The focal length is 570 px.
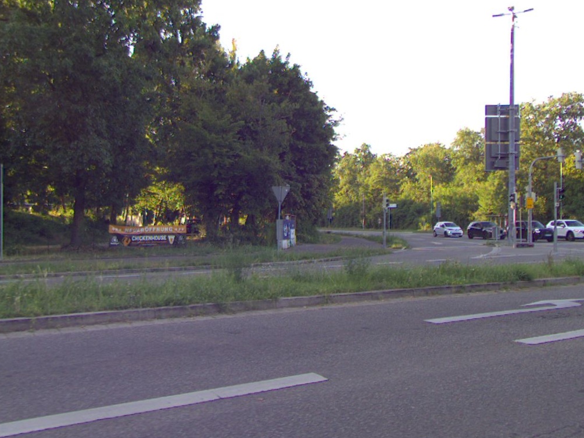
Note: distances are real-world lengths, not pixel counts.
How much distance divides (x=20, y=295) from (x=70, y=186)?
1715 centimetres

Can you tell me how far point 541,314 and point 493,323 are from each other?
1.21m

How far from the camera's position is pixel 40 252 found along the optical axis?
68.2ft

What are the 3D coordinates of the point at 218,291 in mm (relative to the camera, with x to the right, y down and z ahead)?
(-1120, 1057, 8581)

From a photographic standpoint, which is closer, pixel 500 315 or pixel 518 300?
pixel 500 315

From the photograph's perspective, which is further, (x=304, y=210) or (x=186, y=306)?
(x=304, y=210)

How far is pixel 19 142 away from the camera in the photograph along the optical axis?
69.0ft

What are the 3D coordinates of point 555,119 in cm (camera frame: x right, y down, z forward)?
(3610, -1319, 8284)

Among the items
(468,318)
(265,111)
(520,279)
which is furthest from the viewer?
(265,111)

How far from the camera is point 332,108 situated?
241 ft

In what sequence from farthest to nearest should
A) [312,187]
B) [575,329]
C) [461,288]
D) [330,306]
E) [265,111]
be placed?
[312,187], [265,111], [461,288], [330,306], [575,329]

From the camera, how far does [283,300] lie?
9011mm

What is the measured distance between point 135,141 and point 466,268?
56.1ft

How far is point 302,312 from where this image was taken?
8210 mm

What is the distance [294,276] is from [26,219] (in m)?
29.9

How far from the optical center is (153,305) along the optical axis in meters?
7.75

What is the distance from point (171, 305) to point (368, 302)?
3.22m

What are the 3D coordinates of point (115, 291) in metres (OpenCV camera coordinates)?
(-2.62, 1.04, 8.28)

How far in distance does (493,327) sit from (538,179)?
82.5 meters

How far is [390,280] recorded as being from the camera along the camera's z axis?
35.1 ft

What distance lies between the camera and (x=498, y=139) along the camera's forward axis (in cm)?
3848

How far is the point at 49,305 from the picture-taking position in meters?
7.17

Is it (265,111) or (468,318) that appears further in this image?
(265,111)
